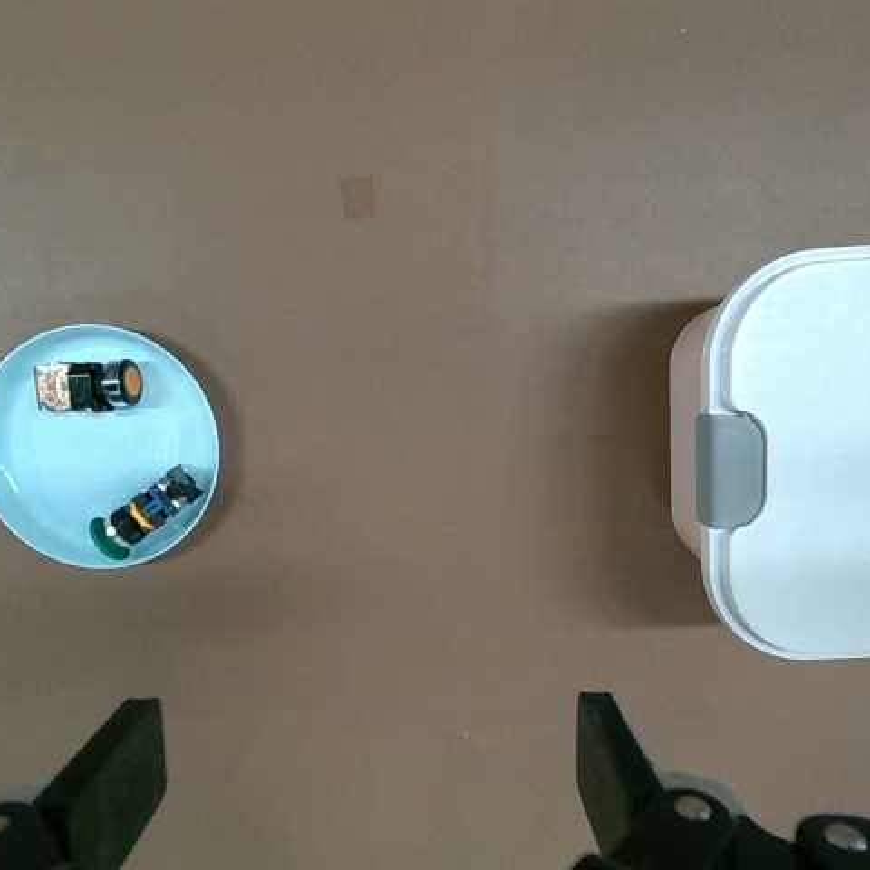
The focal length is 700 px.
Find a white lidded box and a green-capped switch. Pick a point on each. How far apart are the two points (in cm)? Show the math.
White lidded box: at (847, 472), depth ≈ 39.0 cm
Green-capped switch: at (145, 512), depth ≈ 51.0 cm
Gap across the image ≈ 44.0 cm
Depth gap = 51.0 − 39.0 = 12.0 cm
Distance = √(gap across the image² + depth gap²) = √(44.0² + 12.0²) = 45.6 cm
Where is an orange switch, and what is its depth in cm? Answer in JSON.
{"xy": [96, 386], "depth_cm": 50.8}
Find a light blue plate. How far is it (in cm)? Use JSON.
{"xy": [29, 475], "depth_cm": 54.1}
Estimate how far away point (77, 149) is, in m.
0.51
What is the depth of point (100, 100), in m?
0.51
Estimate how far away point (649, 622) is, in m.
0.57
